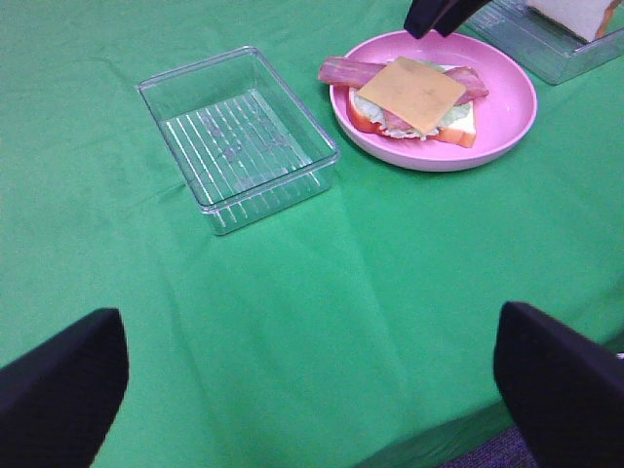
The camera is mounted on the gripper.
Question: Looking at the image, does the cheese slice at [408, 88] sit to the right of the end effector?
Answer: Yes.

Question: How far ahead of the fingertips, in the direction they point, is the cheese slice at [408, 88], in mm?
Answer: 405 mm.

